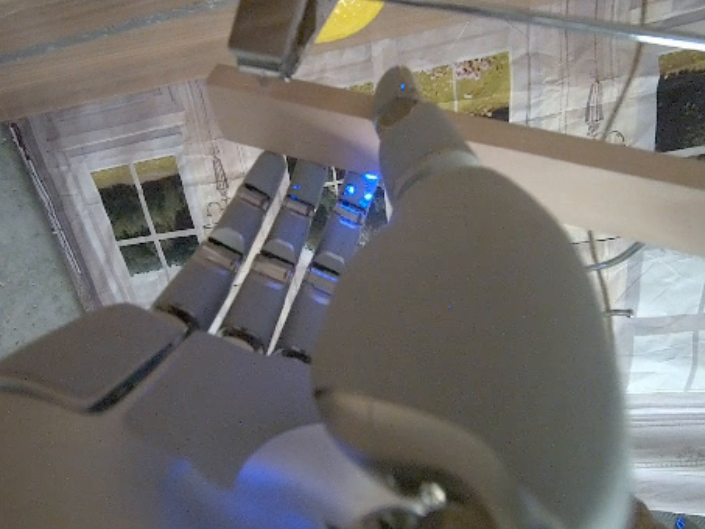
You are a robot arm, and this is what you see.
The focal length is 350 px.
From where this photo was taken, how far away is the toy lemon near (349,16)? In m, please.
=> 0.196 m
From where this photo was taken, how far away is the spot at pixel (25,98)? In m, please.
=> 0.435 m
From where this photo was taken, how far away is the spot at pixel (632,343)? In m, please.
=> 0.615 m
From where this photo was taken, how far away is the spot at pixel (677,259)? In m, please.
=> 0.570 m
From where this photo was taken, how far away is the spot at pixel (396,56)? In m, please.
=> 0.513 m
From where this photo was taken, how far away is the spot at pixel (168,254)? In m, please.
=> 0.627 m
